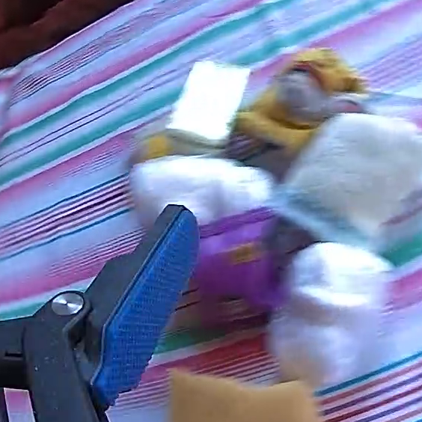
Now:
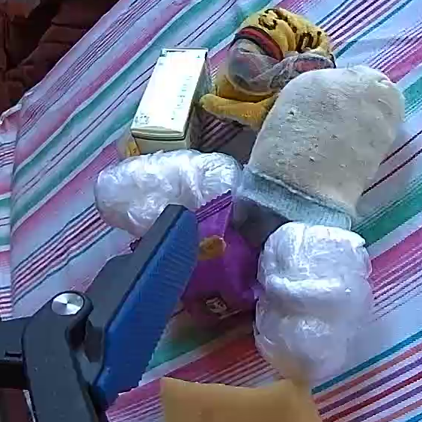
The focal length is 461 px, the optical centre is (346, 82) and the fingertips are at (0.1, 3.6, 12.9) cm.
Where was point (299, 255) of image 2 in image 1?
[328, 272]
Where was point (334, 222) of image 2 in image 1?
[363, 248]
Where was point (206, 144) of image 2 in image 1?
[228, 157]
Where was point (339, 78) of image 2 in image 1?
[382, 125]
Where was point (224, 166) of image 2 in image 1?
[262, 182]
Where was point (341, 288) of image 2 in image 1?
[365, 305]
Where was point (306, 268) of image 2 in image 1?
[333, 284]
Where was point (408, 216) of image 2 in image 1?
[419, 253]
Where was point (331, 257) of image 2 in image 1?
[356, 278]
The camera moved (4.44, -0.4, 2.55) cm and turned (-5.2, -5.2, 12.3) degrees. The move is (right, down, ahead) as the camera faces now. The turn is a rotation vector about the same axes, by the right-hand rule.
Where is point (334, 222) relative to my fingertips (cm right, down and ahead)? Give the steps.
Match in image 1: (363, 248)
Lens distortion: small
Corrected for the turn = (363, 248) rotated by (5.2, 5.2, -12.3) degrees = (434, 192)
Shift in x = 434 − 334 = 100 px
Pixels from centre = 434 − 346 = 88 px
Depth = (focal length × move right − pixels from centre × move ahead) / shift = (461 × 4.44 − 88 × 2.55) / 100 = (2046.84 − 224.4) / 100 = 1822.44 / 100 = 18.2 cm
Right of the camera = (x − centre x) × depth / focal length = (334 − 346) × 18.2 / 461 = -0.5 cm
Down from the camera = (y − centre y) × depth / focal length = (222 − 82) × 18.2 / 461 = 5.5 cm
Offset = (right, down, depth) − fingertips = (-0.5, 5.5, 18.2) − (0.1, 3.6, 12.9) = (-0.6, 1.9, 5.3) cm
Between the fingers? no
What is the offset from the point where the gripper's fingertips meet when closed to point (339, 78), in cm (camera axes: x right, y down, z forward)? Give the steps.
Match in image 1: (382, 125)
Lens distortion: small
Corrected for the turn = (382, 125) rotated by (5.2, 5.2, -12.3) degrees = (428, 70)
Shift in x = 428 − 339 = 89 px
Pixels from centre = 428 − 346 = 82 px
Depth = (focal length × move right − pixels from centre × move ahead) / shift = (461 × 4.44 − 82 × 2.55) / 89 = (2046.84 − 209.1) / 89 = 1837.74 / 89 = 20.6 cm
Right of the camera = (x − centre x) × depth / focal length = (339 − 346) × 20.6 / 461 = -0.3 cm
Down from the camera = (y − centre y) × depth / focal length = (78 − 82) × 20.6 / 461 = -0.2 cm
Offset = (right, down, depth) − fingertips = (-0.3, -0.2, 20.6) − (0.1, 3.6, 12.9) = (-0.4, -3.8, 7.7) cm
Between the fingers? no
